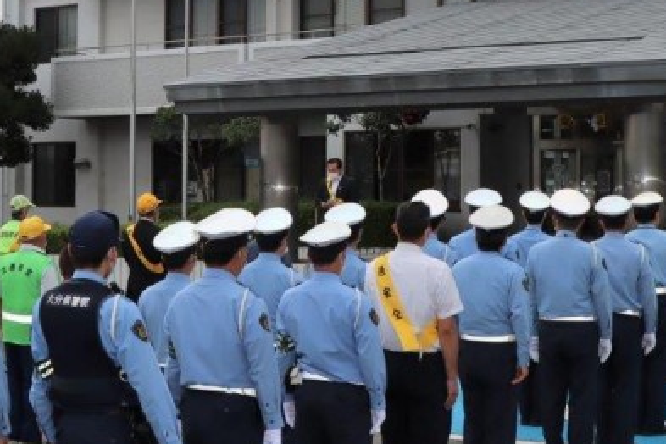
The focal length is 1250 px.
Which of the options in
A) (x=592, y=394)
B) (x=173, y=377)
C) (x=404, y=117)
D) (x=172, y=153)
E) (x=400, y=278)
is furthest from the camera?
(x=172, y=153)

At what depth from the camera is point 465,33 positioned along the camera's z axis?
73.5 feet

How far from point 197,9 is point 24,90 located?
15.2 feet

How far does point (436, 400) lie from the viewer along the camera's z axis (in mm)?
7423

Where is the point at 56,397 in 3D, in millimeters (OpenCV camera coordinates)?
(-1186, 748, 5459)

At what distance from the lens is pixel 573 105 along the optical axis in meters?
18.5

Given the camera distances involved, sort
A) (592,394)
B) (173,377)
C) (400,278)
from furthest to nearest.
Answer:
(592,394) → (400,278) → (173,377)

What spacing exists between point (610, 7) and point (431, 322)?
16574 millimetres

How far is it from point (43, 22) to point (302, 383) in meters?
28.0

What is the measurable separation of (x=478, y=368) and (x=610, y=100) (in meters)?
9.56

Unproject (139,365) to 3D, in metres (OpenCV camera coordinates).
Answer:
(-0.81, 0.60, 5.34)

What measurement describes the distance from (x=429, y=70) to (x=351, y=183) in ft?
25.4

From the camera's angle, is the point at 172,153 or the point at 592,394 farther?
the point at 172,153

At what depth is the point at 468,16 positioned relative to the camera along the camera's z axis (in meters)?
24.6

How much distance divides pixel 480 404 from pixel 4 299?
12.6 feet

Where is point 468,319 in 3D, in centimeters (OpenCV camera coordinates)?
(89, 63, 822)

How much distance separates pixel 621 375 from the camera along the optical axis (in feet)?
32.5

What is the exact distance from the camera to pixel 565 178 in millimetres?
24784

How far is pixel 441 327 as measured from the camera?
7.38m

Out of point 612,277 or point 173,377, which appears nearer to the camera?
point 173,377

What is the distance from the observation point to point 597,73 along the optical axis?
55.3ft

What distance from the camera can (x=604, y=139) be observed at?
24.2m

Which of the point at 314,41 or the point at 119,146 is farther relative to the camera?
the point at 119,146
